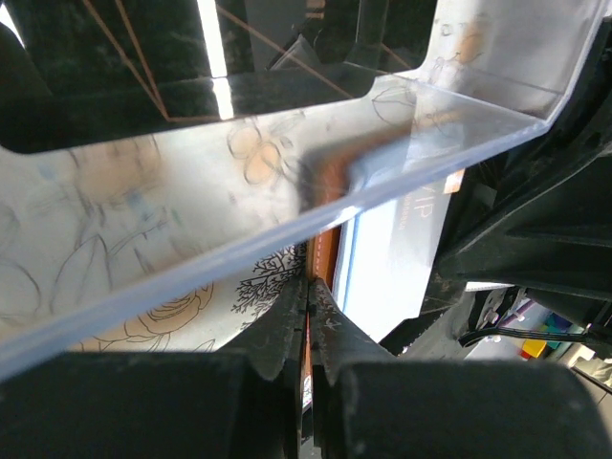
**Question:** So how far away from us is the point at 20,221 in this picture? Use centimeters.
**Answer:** The point at 20,221 sits about 7.9 centimeters away.

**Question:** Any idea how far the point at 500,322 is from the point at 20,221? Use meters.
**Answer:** It's about 0.403 meters.

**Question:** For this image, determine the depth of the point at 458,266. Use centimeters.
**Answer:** 18.3 centimeters from the camera.

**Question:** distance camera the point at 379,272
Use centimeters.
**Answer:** About 16.8 centimeters.

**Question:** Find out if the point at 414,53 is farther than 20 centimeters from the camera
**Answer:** no

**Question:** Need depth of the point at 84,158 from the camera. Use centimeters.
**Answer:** It's about 8.2 centimeters away.

